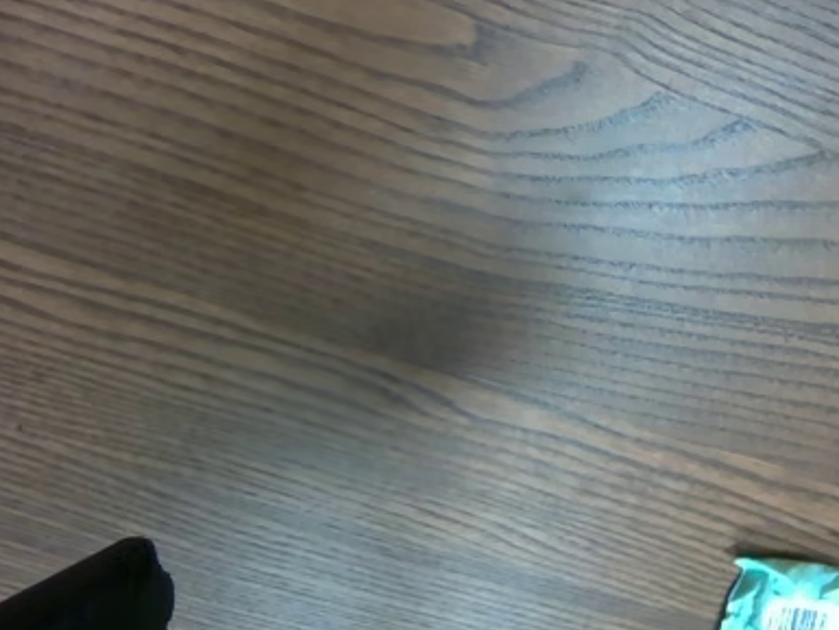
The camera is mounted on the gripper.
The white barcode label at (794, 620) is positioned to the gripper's right.
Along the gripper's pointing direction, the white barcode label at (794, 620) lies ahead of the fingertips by 14.4cm.
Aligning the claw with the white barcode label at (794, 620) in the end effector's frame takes 12.0cm right and 16.9cm down.
